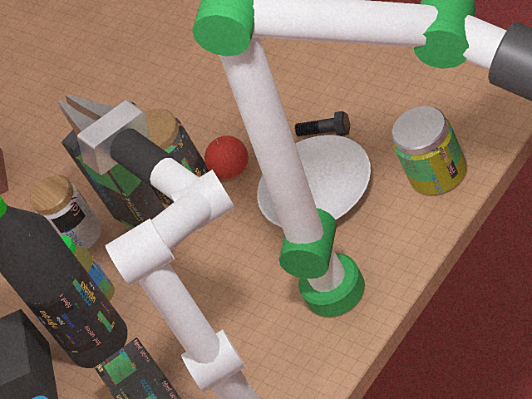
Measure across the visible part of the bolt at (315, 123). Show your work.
Real size ≈ 7.8 cm
Edges: (296, 123), (349, 123)
Size in pixels = 349 - 296 = 53 px
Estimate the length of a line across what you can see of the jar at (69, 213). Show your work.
Real size ≈ 11.8 cm
Edges: (38, 183), (96, 240)
Size in pixels = sqrt((96 - 38)^2 + (240 - 183)^2) = 81 px
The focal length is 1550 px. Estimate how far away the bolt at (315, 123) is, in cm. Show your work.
Distance = focal length * real size / size in pixels = 1550 * 7.8 / 53 = 228.1 cm
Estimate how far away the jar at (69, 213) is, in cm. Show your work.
Distance = focal length * real size / size in pixels = 1550 * 11.8 / 81 = 225.8 cm
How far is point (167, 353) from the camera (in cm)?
206.5
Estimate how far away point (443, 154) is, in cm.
201.3
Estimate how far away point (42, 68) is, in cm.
253.7
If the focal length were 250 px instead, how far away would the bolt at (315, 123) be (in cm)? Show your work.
Distance = focal length * real size / size in pixels = 250 * 7.8 / 53 = 36.8 cm
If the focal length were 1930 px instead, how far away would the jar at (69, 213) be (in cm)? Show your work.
Distance = focal length * real size / size in pixels = 1930 * 11.8 / 81 = 281.2 cm
